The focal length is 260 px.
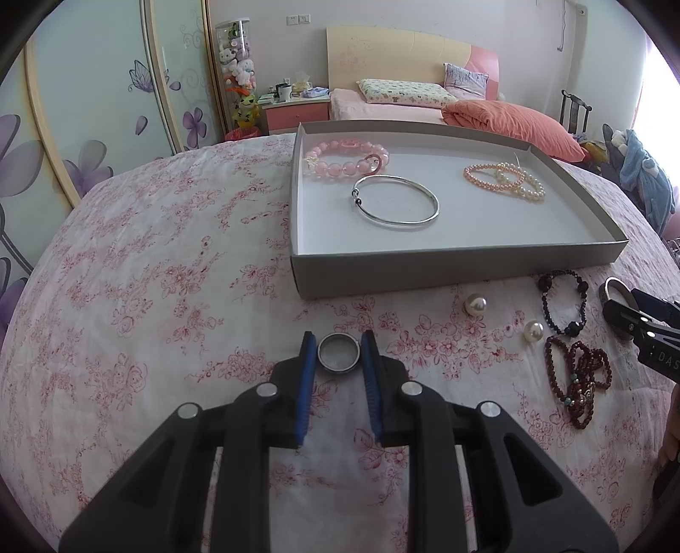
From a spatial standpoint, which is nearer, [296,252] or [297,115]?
[296,252]

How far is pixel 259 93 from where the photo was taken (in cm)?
161.3

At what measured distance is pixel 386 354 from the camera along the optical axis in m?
0.13

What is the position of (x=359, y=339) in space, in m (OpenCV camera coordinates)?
(0.010, 0.032, 0.131)

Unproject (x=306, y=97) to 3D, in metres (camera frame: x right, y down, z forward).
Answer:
(-0.230, -1.268, 1.510)

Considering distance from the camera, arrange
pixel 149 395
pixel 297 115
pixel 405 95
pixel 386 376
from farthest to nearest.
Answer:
pixel 297 115
pixel 405 95
pixel 149 395
pixel 386 376

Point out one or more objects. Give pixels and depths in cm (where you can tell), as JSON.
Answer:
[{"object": "grey tray", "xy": [446, 267], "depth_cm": 13.3}, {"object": "thin silver bangle", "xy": [397, 219]}, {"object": "pink nightstand", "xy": [295, 113], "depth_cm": 153.4}, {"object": "small silver ring", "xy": [338, 358]}, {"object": "pink bead bracelet", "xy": [347, 159]}]

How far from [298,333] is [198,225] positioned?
13.6cm

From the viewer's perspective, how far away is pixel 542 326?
0.12m

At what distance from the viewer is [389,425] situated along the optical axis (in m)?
0.06

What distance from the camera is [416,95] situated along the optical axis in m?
1.35

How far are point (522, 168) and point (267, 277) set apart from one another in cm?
34.8

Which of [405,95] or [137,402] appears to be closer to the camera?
[137,402]

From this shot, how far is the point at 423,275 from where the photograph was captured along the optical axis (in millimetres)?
136

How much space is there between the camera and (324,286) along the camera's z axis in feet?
0.45

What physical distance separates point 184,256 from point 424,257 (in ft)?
0.54

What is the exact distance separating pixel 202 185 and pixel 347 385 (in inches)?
9.55

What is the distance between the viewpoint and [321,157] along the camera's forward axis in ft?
0.82
